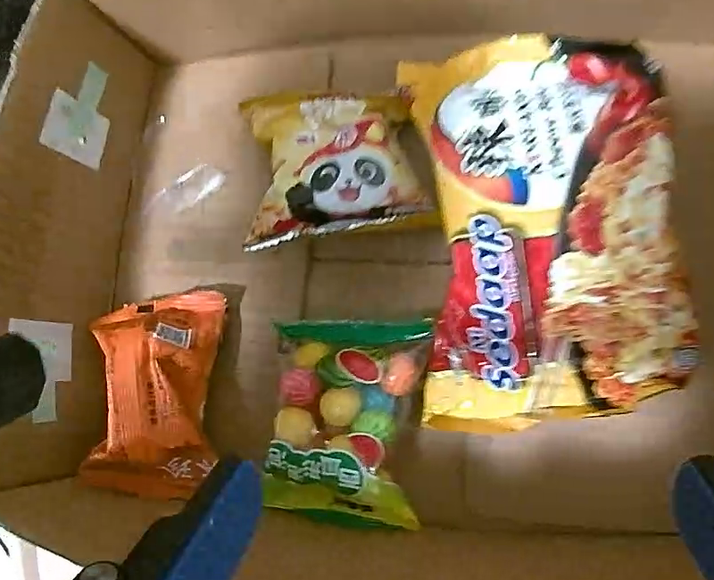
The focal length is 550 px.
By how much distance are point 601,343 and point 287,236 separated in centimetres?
14.3

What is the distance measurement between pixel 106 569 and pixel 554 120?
22.2 cm

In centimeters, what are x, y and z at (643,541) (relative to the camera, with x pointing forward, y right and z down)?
(20.3, 12.3, 11.3)

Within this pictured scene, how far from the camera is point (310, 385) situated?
0.247 m

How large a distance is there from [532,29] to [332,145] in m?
0.124

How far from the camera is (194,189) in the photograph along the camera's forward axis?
1.008 feet

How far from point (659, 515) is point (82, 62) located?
0.382 m

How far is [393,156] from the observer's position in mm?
246

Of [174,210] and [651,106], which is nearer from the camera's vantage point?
[651,106]

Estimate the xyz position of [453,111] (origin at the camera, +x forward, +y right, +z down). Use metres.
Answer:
(0.232, 0.040, -0.079)

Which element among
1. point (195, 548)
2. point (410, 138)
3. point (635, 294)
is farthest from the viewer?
point (410, 138)

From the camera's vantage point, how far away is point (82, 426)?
0.288 m

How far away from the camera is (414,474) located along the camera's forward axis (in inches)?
9.69

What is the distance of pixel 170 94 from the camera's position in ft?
1.069

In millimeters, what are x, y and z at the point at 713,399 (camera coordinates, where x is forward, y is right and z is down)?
(213, 163, 51)

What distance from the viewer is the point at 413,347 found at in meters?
0.242

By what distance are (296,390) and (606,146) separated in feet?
0.566

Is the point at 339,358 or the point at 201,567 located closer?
the point at 201,567

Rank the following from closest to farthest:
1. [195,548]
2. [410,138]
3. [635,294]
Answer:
1. [195,548]
2. [635,294]
3. [410,138]

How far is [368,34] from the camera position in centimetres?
28.6

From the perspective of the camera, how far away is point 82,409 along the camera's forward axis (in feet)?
0.945

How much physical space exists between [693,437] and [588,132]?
148mm

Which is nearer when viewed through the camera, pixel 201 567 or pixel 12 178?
pixel 201 567
